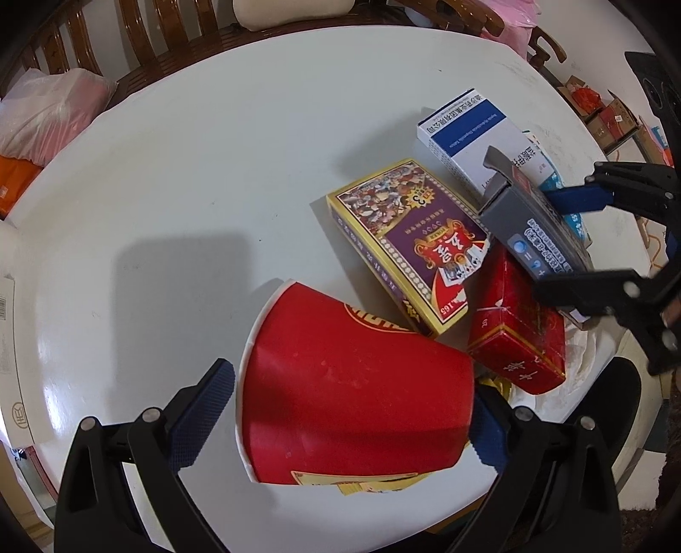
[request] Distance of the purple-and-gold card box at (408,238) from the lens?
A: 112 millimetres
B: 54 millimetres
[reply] A
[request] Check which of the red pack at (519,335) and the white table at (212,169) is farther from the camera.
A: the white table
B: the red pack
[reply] A
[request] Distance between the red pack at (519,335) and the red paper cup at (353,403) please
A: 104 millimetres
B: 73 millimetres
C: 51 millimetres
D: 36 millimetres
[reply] B
